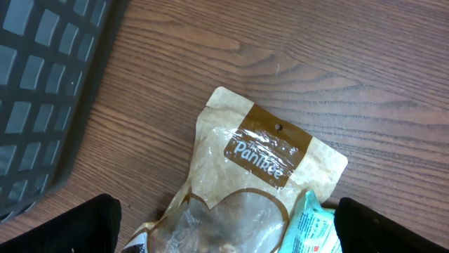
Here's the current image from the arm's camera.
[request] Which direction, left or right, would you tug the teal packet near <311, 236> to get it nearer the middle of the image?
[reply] left
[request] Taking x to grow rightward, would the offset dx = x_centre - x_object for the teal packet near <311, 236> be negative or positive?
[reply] negative
